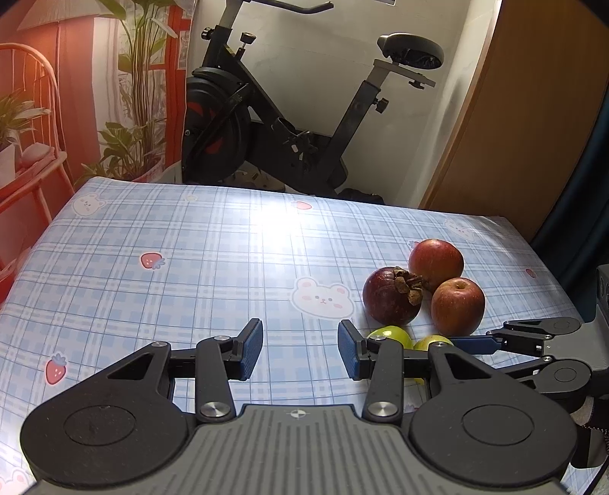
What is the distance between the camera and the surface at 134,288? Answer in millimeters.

approx. 254 mm

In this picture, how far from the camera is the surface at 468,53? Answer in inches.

approx. 21.9 in

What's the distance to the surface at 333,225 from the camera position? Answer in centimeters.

approx. 38.9 cm

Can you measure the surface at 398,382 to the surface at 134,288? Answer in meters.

approx. 0.267 m

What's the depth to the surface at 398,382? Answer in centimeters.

approx. 7.0 cm

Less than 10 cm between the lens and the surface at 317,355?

no

